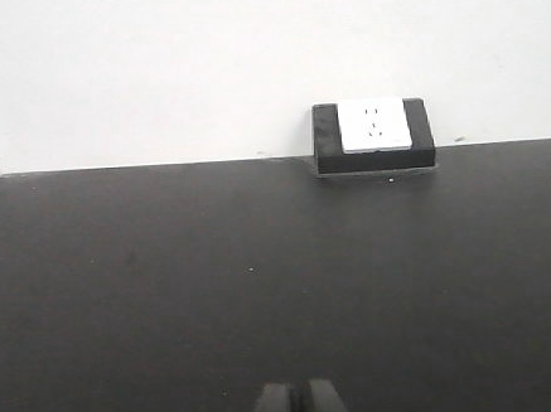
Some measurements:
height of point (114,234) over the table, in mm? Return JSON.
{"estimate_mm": 0}

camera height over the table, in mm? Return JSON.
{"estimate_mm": 248}

